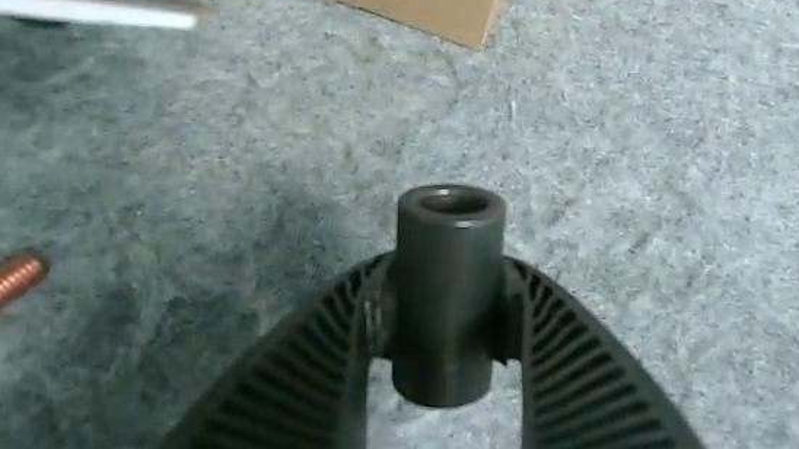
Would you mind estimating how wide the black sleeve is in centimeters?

1.8 cm

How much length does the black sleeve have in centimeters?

4.0 cm

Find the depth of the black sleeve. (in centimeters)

11.2 cm

